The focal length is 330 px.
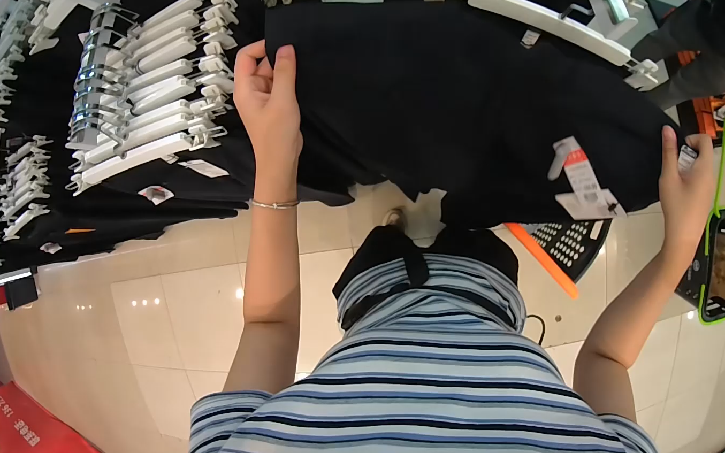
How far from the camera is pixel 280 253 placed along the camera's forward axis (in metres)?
0.33

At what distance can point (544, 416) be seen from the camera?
0.18 m

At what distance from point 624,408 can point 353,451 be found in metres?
0.29

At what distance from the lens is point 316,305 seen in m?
1.56

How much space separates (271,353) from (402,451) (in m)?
0.19

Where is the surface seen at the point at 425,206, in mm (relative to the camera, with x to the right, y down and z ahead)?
(277, -92, 1448)

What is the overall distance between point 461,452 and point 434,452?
18mm

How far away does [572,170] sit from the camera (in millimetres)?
337

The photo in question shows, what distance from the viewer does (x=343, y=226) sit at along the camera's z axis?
1.54 metres

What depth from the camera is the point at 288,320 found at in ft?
1.20

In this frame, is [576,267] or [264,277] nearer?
[264,277]

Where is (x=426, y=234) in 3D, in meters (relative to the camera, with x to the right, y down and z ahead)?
(0.287, 0.037, 1.474)

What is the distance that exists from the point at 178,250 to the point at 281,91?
178.3 centimetres

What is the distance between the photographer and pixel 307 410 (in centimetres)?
20.9

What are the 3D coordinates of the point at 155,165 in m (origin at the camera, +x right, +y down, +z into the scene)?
(-0.393, -0.123, 0.528)

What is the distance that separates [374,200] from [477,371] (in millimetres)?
1259

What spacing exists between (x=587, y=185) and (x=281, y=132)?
1.102 feet

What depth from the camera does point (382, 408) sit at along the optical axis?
0.676 ft

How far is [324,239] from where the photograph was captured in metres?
1.54
